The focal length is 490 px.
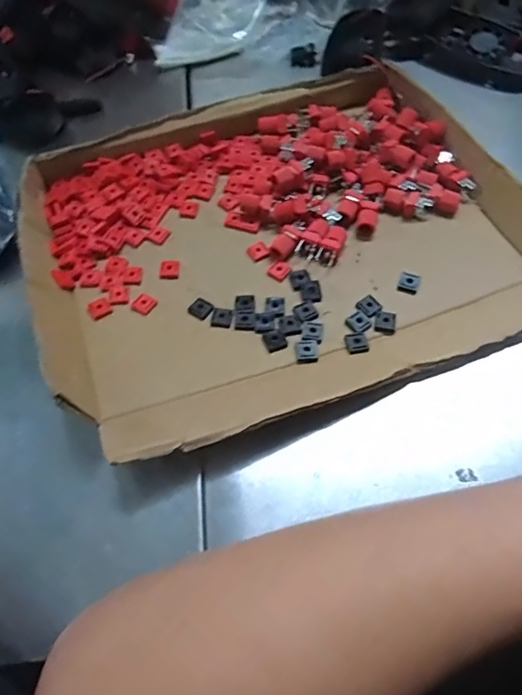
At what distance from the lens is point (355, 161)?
369 mm

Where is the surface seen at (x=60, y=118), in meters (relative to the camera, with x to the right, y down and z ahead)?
(-0.179, -0.205, 0.436)

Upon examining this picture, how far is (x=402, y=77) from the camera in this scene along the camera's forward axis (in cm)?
39.5

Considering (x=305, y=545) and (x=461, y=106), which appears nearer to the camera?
(x=305, y=545)

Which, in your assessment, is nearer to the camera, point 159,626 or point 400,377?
point 159,626

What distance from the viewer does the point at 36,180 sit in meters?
0.370

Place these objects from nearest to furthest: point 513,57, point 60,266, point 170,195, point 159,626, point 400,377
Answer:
1. point 159,626
2. point 400,377
3. point 60,266
4. point 170,195
5. point 513,57

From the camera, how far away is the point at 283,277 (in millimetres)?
337

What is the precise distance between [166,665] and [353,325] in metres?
0.209

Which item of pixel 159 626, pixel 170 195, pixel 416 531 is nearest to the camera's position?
pixel 159 626

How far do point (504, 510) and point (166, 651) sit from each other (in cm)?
15.6

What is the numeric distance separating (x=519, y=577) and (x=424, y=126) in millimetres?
314

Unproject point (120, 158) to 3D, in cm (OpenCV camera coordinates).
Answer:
(-11.1, -15.0, 38.6)

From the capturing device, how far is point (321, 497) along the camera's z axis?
2.168 feet

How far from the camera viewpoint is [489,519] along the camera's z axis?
0.724 ft

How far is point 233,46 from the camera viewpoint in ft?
1.536

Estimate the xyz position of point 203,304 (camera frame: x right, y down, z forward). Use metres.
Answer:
(-0.038, -0.028, 0.323)

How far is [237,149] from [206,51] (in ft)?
0.470

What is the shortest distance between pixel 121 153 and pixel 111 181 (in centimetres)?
2.8

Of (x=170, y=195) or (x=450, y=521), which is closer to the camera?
(x=450, y=521)

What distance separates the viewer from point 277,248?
337 mm

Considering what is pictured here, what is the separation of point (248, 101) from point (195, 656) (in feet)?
1.273

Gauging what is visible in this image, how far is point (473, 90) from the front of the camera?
0.448 meters
